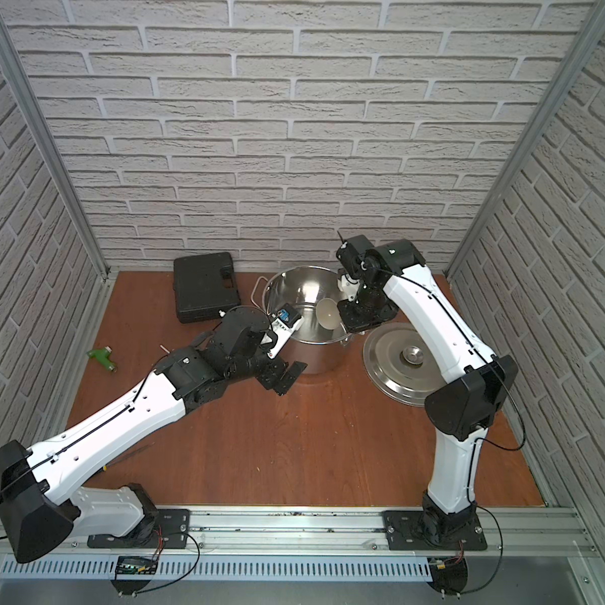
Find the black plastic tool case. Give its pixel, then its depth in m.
(197, 279), 1.149 m
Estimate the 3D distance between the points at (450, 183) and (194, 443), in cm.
97.3
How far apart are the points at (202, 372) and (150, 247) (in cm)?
80.0
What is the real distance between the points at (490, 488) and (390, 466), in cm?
22.0
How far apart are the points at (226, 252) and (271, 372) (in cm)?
66.2
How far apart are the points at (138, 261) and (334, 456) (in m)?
0.871
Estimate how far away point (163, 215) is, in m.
1.101
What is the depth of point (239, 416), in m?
0.917
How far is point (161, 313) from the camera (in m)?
1.117
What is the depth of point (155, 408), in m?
0.464
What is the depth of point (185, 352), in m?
0.525
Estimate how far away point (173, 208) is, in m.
1.085
